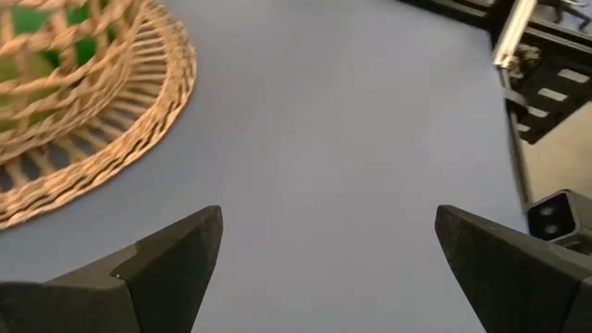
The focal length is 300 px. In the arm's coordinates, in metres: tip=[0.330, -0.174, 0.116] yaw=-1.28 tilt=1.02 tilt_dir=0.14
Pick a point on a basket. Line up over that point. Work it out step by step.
Basket: at (83, 83)
Spot straight below the gripper: (271, 304)
Gap right in the picture ~ -0.144 m
Gap up in the picture ~ 0.114 m
Picture right, in the arm's axes = (cos(yaw), sin(yaw)) = (cos(-1.28), sin(-1.28)) = (0.287, -0.958)
Picture up, in the arm's axes = (-sin(yaw), cos(yaw)) = (0.958, 0.287)
Move = gap right * picture right + gap up * picture up = -0.144 * (0.287, -0.958) + 0.114 * (0.958, 0.287) = (0.068, 0.171) m
Goal = tip + move = (0.330, -0.174) + (0.068, 0.171) = (0.398, -0.003) m
Length of the move = sqrt(0.068**2 + 0.171**2) = 0.184 m
Lined up before the move (within 0.02 m)? 0.184 >= 0.02, so no
